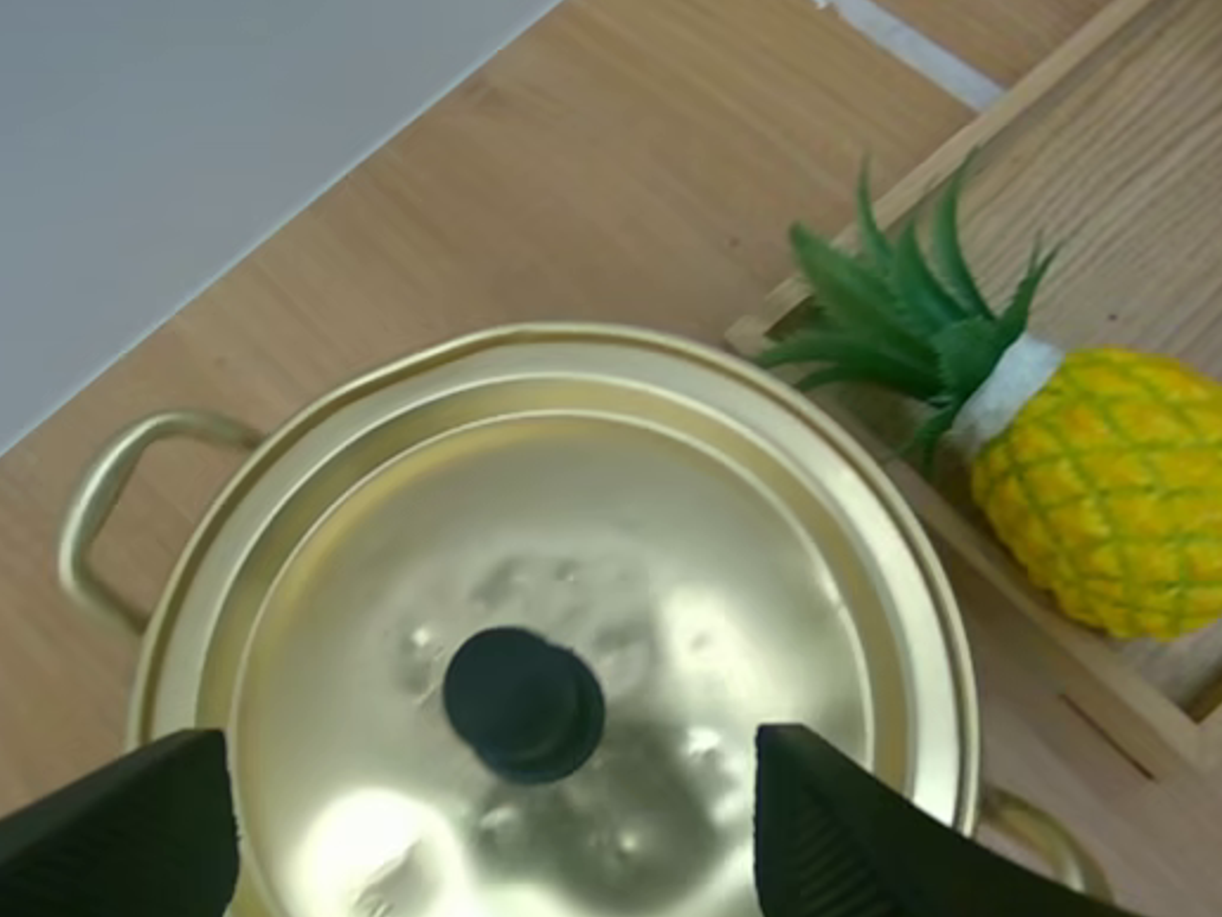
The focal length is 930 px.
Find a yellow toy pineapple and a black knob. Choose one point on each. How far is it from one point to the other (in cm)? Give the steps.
Yellow toy pineapple: at (1149, 501), depth ≈ 19.1 cm
Black knob: at (522, 697), depth ≈ 15.9 cm
Gap in the image plane ≈ 13.4 cm
Depth gap = 19.1 − 15.9 = 3.2 cm
Straight-line distance = √(gap in the image plane² + depth gap²) = √(13.4² + 3.2²) = 13.8 cm
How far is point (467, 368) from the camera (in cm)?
20.7
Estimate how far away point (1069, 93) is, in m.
0.283
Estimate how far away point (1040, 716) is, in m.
0.242
